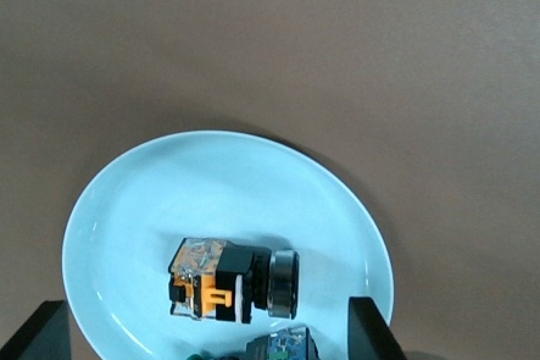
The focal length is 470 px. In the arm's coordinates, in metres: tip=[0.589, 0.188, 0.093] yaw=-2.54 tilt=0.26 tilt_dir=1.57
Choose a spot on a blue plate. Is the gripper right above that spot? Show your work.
Blue plate: pixel (239, 187)
Spot straight below the gripper: (249, 188)
Error right in the picture ≈ -0.006 m
Error up in the picture ≈ 0.000 m
Picture right, in the arm's axes = (cos(yaw), sin(yaw)) = (cos(-2.54), sin(-2.54)) = (-0.824, -0.566)
Picture up, in the arm's axes = (-sin(yaw), cos(yaw)) = (0.566, -0.824)
Move = error right · picture right + error up · picture up = -0.006 · (-0.824, -0.566) + 0.000 · (0.566, -0.824) = (0.005, 0.003) m
Goal = tip + move = (0.589, 0.188) + (0.005, 0.003) = (0.594, 0.191) m
Length of the move = √(0.005² + 0.003²) = 0.006 m
Lined up (within 0.02 m)? 0.006 < 0.02, so yes
